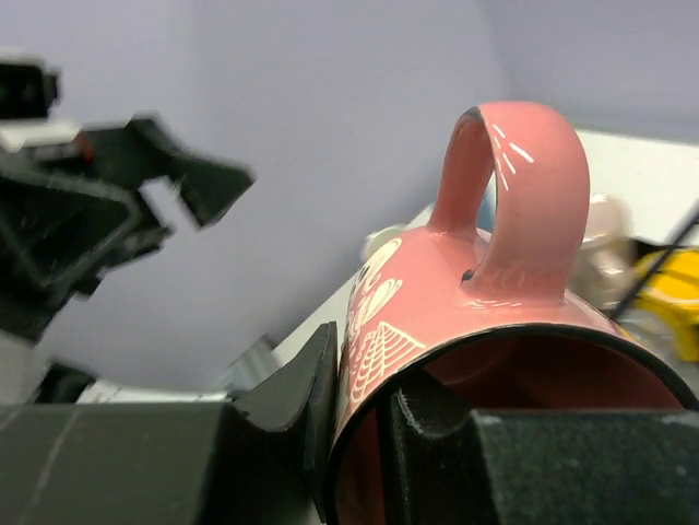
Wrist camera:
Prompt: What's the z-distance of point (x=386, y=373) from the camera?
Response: 9.1 cm

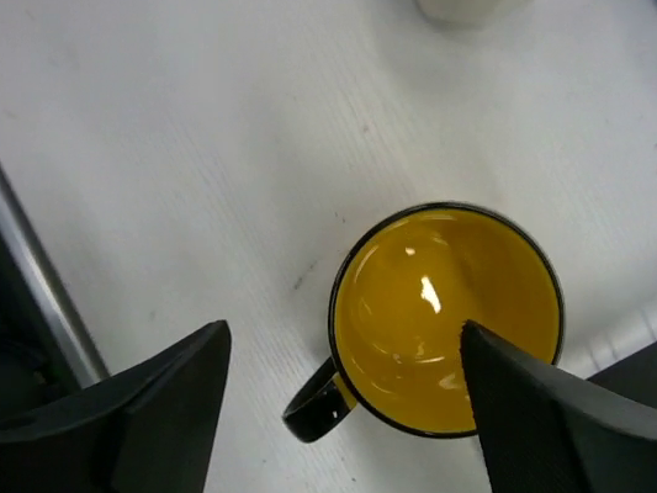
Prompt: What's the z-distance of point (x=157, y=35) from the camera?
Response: 26.0 cm

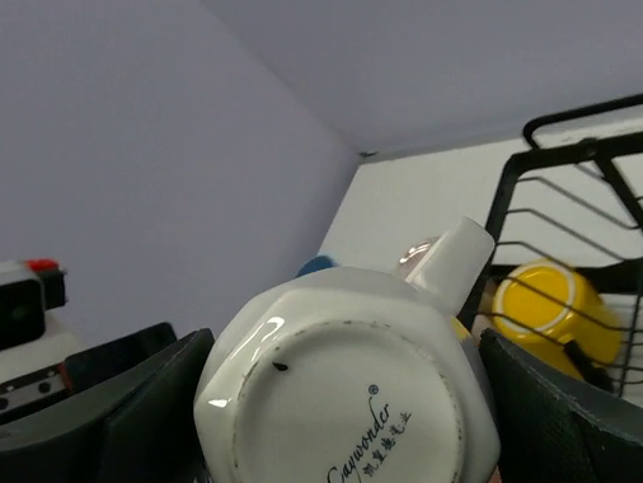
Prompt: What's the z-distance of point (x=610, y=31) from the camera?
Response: 54.1 cm

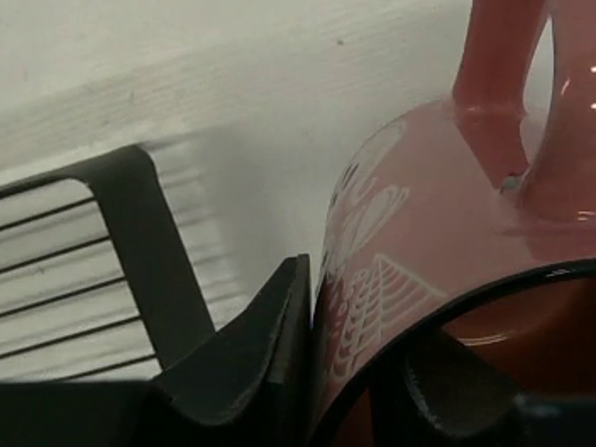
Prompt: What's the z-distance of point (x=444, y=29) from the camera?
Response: 24.5 cm

